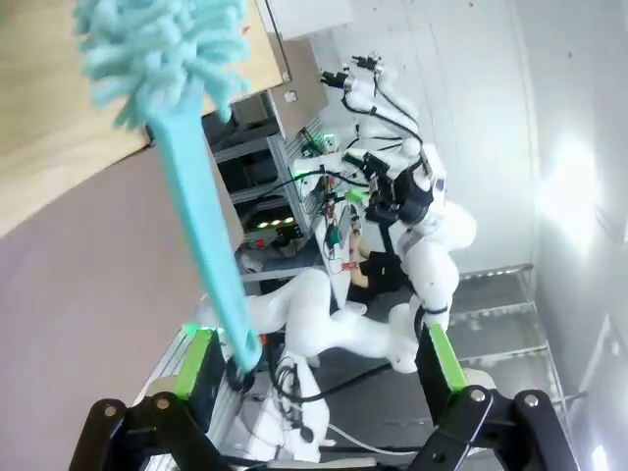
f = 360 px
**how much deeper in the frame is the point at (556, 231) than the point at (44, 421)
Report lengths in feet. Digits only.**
7.9

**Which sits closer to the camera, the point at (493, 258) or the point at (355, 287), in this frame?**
point at (355, 287)

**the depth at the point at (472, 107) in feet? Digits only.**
9.8

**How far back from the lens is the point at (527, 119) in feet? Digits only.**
9.5

